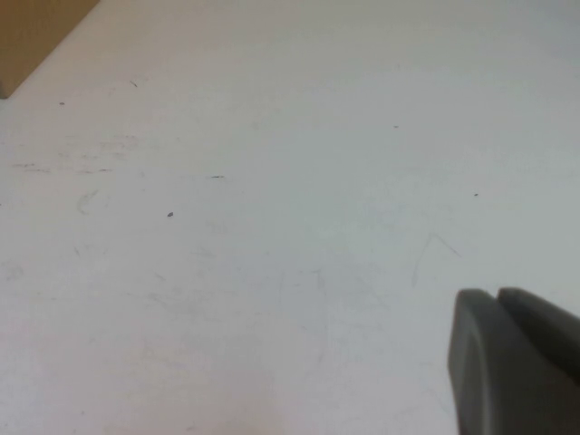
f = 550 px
The spot at pixel 198,19 is how far from the spot at pixel 117,222, in mm? Roughly 323 mm.
For the spot at pixel 554,147 and the spot at pixel 198,19, whose distance to the camera is larger? The more distant is the spot at pixel 198,19.
Depth-wise, which is further back, the spot at pixel 465,28 or the spot at pixel 21,365? The spot at pixel 465,28, it's more distant.
What is the distance between the camera and the spot at pixel 117,222, in mm? About 345 mm.
Along the viewing direction, how far away is the spot at pixel 144,110, in mm? It's roughly 446 mm from the lens.
